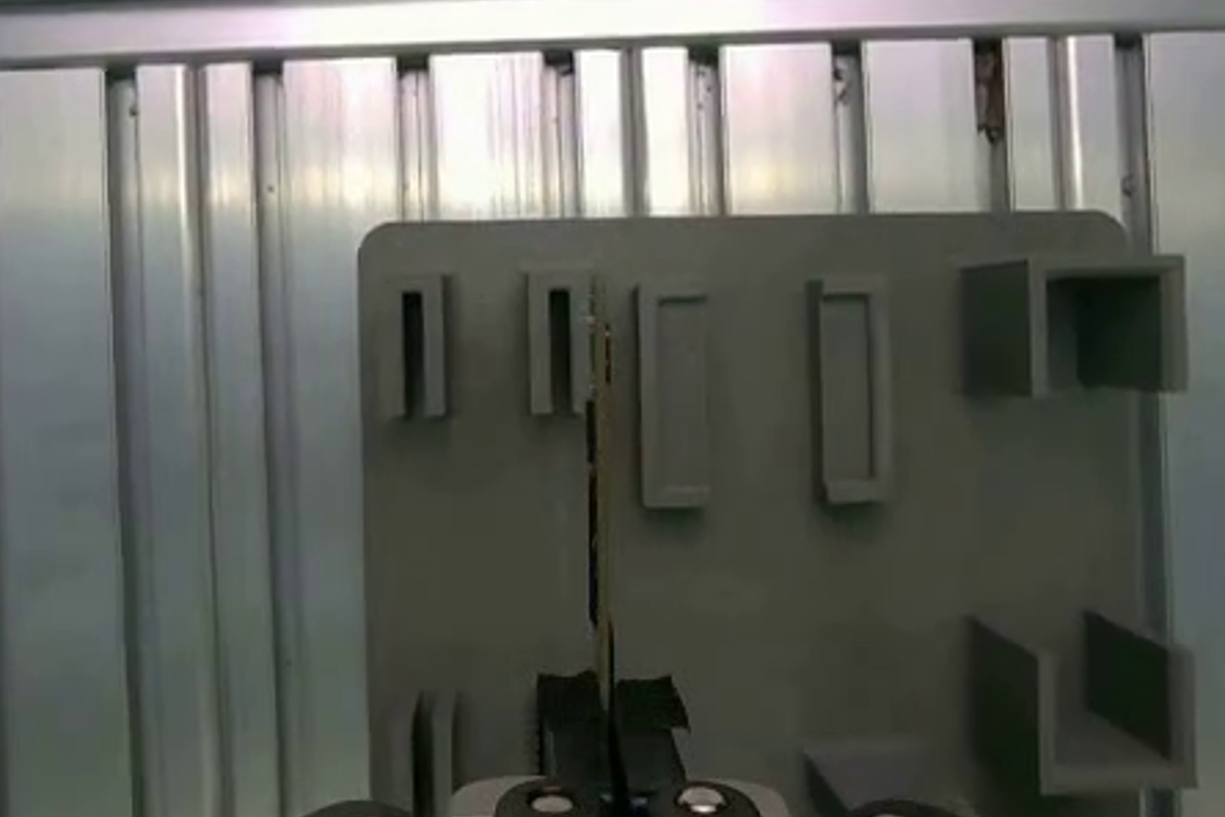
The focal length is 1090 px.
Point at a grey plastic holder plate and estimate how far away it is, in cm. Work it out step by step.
Position in the image: (874, 471)
Edges: (368, 555), (1136, 542)
Span in the image = sqrt((1136 - 368)**2 + (555 - 542)**2) = 768 px
Physical span ~ 20.7 cm
Depth = focal length * physical span / span in the image = 1090 * 20.7 / 768 = 29.4 cm
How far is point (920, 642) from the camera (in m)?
0.29
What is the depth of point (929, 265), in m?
0.29
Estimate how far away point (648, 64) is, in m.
0.30
